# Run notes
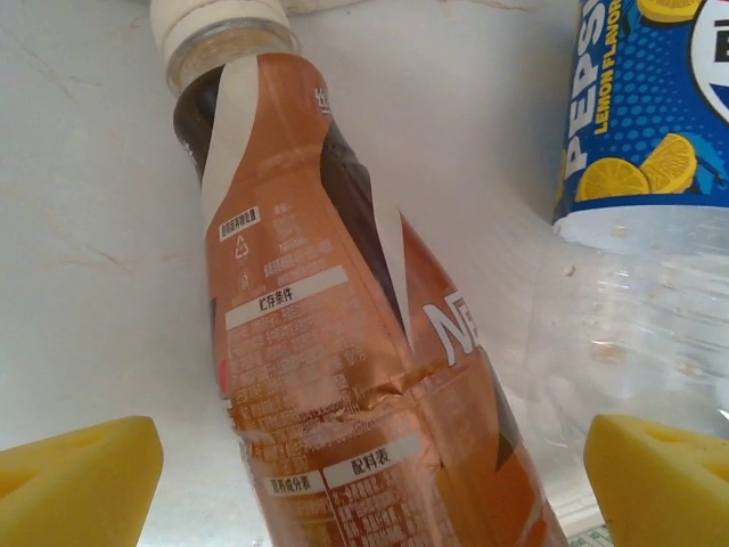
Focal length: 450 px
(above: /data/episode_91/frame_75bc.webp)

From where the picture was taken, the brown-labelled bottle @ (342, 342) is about 7.4 centimetres away.
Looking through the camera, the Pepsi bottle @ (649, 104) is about 10.3 centimetres away.
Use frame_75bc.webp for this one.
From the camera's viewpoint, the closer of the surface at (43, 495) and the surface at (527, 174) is the surface at (43, 495).
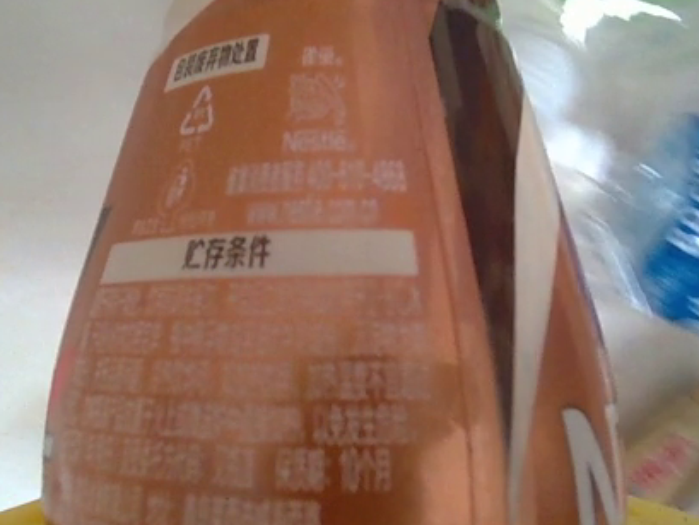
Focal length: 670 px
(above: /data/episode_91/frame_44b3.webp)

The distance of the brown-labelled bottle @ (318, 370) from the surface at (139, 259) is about 2.2 centimetres.
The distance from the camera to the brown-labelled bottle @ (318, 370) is 5.6 centimetres.
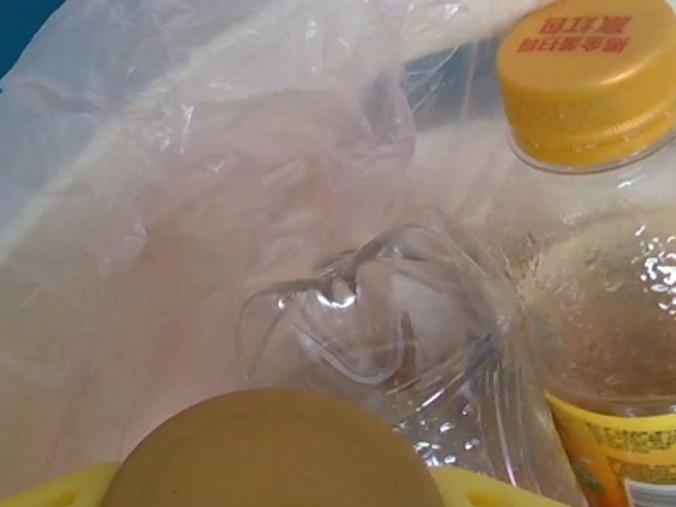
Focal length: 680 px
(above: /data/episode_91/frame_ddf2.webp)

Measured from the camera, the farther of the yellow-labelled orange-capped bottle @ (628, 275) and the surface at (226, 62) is the yellow-labelled orange-capped bottle @ (628, 275).
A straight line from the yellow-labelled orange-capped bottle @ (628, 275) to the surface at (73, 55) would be 12.0 centimetres long.
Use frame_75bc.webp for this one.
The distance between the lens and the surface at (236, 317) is 8.2 centimetres.
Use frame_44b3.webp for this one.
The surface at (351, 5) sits 6.7 centimetres from the camera.
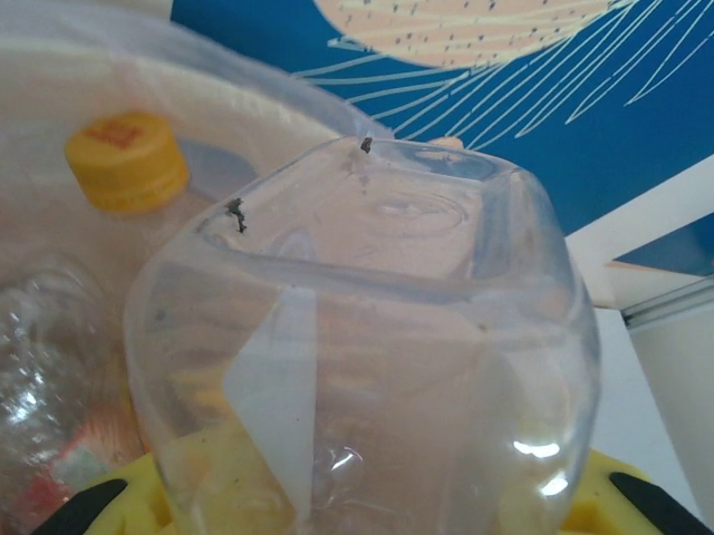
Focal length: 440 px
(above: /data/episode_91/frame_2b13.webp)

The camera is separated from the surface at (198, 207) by 16.0 centimetres.
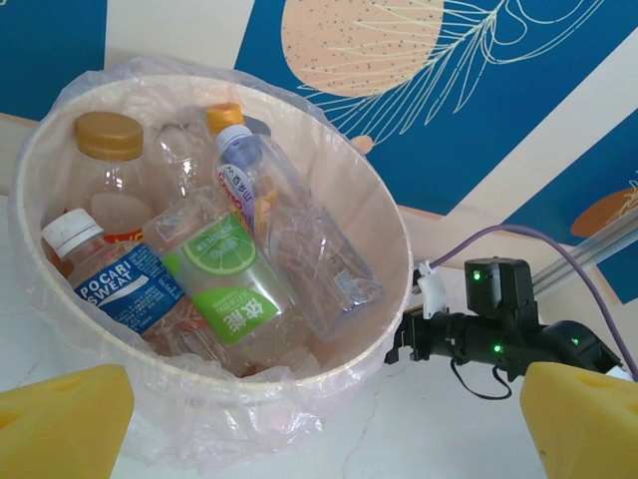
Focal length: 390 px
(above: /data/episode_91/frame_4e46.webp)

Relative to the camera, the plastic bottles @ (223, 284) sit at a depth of 25.5 centimetres.
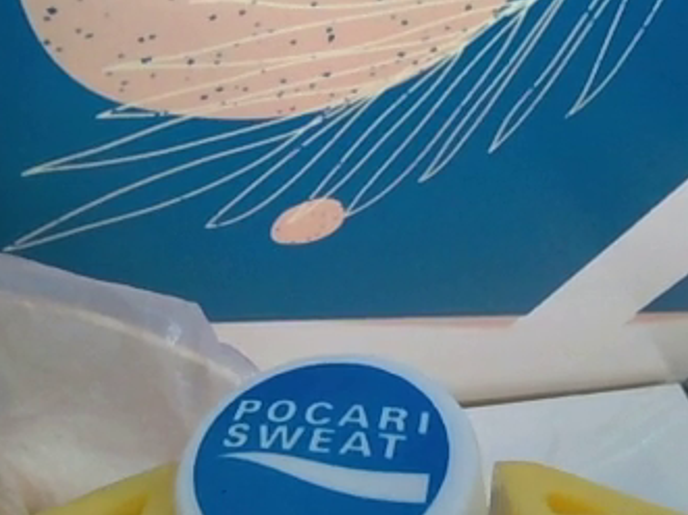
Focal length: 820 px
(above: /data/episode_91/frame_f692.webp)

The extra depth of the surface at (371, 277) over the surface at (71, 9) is 20.6 centimetres.
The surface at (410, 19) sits 28.8 centimetres from the camera.
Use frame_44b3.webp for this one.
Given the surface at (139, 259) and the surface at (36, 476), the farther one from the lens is the surface at (36, 476).
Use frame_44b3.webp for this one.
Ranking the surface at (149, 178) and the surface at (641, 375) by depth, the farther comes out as the surface at (641, 375).
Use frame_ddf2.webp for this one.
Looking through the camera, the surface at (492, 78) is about 13.7 centimetres away.
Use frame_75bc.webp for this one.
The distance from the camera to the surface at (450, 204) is 14.1 centimetres.
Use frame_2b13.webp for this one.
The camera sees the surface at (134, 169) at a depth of 12.2 centimetres.
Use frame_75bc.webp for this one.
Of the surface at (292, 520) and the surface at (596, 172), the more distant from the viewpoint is the surface at (596, 172).
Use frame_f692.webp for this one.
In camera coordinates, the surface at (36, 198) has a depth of 30.2 centimetres.
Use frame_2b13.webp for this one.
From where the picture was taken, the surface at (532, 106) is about 28.9 centimetres away.
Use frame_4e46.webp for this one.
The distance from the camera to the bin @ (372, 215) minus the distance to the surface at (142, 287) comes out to 10.4 centimetres.
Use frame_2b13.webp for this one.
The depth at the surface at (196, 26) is 21.1 centimetres.
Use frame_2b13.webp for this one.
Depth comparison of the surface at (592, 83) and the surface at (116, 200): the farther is the surface at (592, 83).
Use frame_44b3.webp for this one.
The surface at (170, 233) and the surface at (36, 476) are 15.6 centimetres apart.
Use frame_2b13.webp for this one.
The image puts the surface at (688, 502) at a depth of 62.5 centimetres.
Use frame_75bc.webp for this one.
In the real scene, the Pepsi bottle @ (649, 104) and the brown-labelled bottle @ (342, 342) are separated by 9.1 centimetres, point to point.
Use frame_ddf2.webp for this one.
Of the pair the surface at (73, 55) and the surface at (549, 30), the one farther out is the surface at (549, 30).
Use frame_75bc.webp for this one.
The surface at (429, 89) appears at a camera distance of 14.2 centimetres.
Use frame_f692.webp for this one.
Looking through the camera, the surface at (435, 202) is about 40.0 centimetres away.
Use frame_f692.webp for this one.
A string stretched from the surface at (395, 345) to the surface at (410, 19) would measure 28.2 centimetres.
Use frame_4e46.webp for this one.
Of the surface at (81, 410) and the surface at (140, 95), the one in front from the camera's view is the surface at (81, 410).
